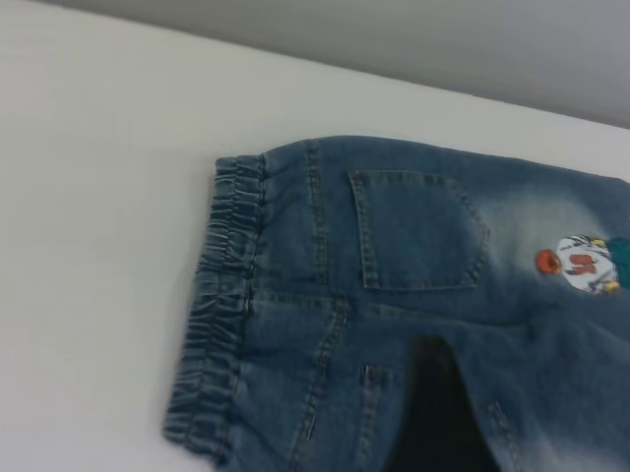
<question>Find the waistband. Give the pixel, then the depth in cm.</question>
<answer>(221, 295), 46.0 centimetres</answer>
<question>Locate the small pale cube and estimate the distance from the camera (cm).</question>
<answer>small pale cube not visible</answer>
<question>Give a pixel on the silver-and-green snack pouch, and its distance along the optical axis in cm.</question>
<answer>can't see any silver-and-green snack pouch</answer>
<question>Can you tell how far the spot at pixel (585, 361) is from the camera in cm?</question>
<answer>51.3</answer>
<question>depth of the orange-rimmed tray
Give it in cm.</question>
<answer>not visible</answer>
